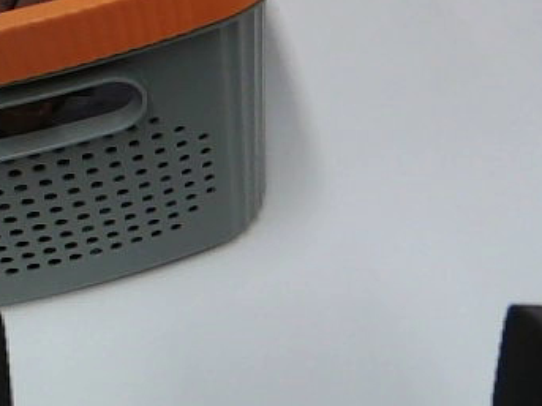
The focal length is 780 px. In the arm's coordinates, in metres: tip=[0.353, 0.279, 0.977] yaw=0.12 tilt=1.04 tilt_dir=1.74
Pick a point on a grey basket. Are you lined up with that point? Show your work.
Grey basket: at (65, 207)
Where the gripper would land if lowered straight down: below the image
Offset right in the image ≈ -0.092 m
Offset up in the image ≈ 0.152 m
Image right, in the arm's axes = (cos(yaw), sin(yaw)) = (cos(0.12), sin(0.12)) = (0.993, 0.120)
Image up, in the arm's axes = (-sin(yaw), cos(yaw)) = (-0.120, 0.993)
Move = offset right × image right + offset up × image up = -0.092 × (0.993, 0.120) + 0.152 × (-0.120, 0.993) = (-0.110, 0.140) m
Goal = tip + move = (0.353, 0.279) + (-0.110, 0.140) = (0.243, 0.419) m
Distance to move = √((-0.110)² + 0.140²) = 0.178 m
Lined up (within 0.02 m)? 0.178 ≥ 0.02, so no
